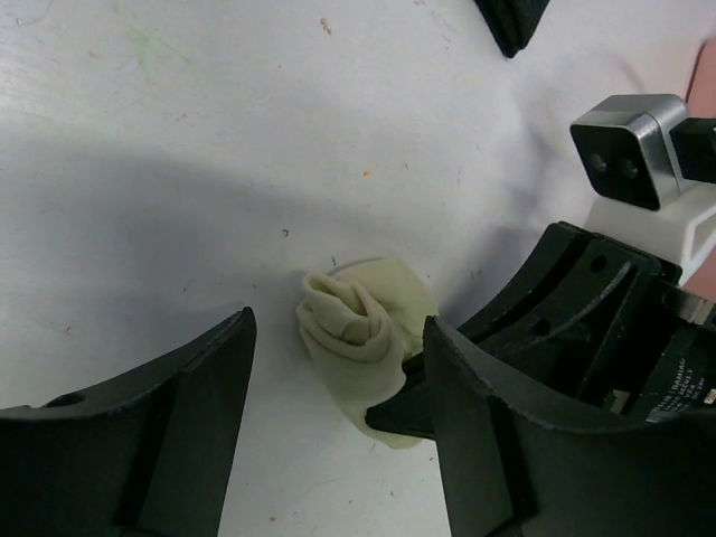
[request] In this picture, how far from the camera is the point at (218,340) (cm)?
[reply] Maybe 11.3 cm.
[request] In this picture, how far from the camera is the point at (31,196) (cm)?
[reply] Maybe 11.6 cm.
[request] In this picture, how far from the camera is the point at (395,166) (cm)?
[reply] Maybe 19.0 cm.
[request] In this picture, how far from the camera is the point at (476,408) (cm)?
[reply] Maybe 8.3 cm.
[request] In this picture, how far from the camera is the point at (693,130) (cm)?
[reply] Maybe 15.8 cm.
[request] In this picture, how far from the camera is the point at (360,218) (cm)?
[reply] Maybe 18.5 cm.
